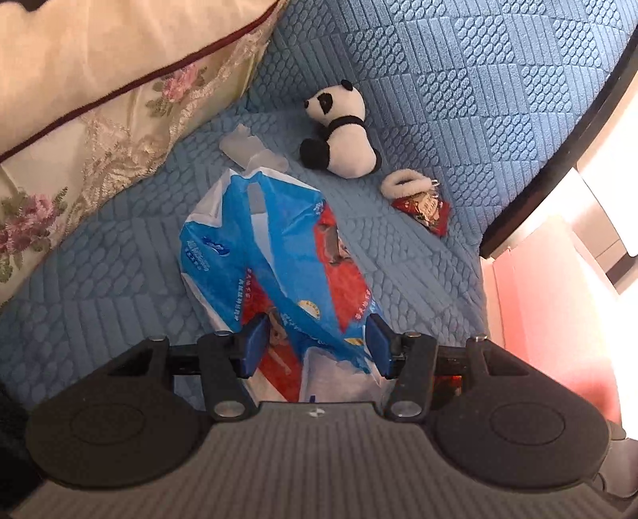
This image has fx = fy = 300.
1. Looking at this photo, what's the depth of pixel 217,318? (Unit: centimetres) Number only.
16
2. Looking at this photo, what's the depth of pixel 503,258? (Unit: centimetres) Number only.
36
3. Looking at this photo, what's the depth of pixel 367,32? (Unit: centimetres) Number only.
26
4. Looking at this photo, what's the depth of pixel 431,254? (Unit: centimetres) Number only.
31
5. Looking at this photo, what's the depth of pixel 494,124? (Unit: centimetres) Number only.
28
6. Looking at this photo, what's the depth of pixel 470,191? (Unit: centimetres) Number only.
34
